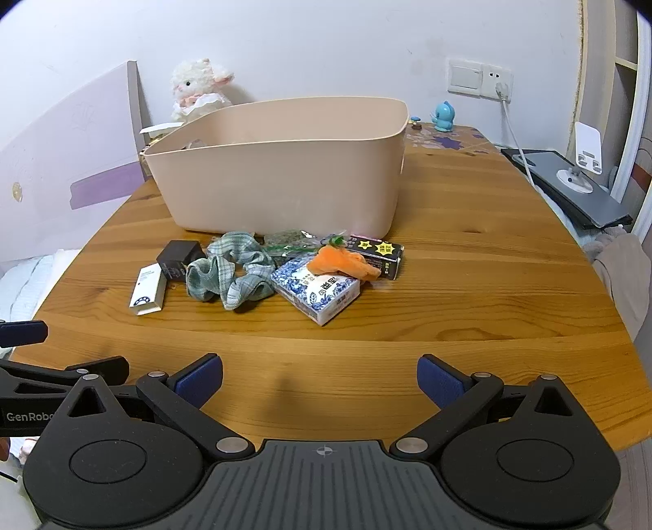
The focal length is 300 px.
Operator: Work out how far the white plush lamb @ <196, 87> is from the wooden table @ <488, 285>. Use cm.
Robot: 67.3 cm or so.
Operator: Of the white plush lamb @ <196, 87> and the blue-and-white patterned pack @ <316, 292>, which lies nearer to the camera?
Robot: Should be the blue-and-white patterned pack.
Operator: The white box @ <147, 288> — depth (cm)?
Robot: About 27.5 cm.
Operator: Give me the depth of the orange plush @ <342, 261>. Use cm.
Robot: Roughly 24.1 cm.
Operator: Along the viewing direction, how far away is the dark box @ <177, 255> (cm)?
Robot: Approximately 28.2 cm.
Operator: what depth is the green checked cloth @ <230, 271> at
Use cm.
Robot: Roughly 24.9 cm from the viewpoint.
